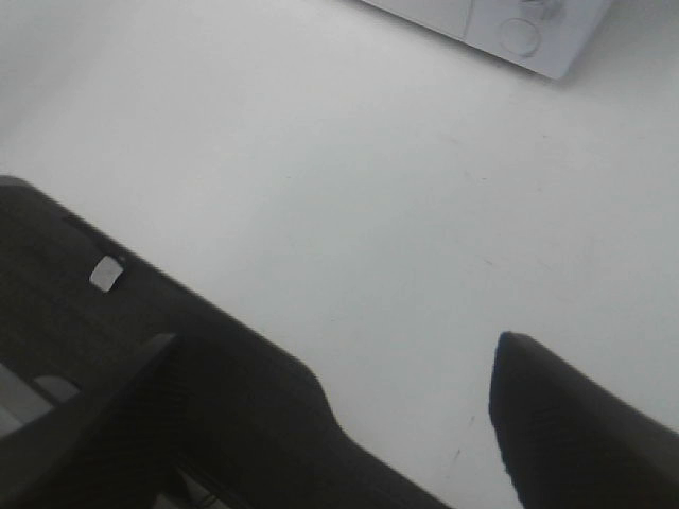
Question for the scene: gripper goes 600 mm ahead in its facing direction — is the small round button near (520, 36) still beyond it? Nope
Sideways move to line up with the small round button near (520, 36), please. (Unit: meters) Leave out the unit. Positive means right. 0.159
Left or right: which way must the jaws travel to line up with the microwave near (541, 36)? right
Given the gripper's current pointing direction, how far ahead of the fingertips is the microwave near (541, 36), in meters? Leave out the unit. 0.360
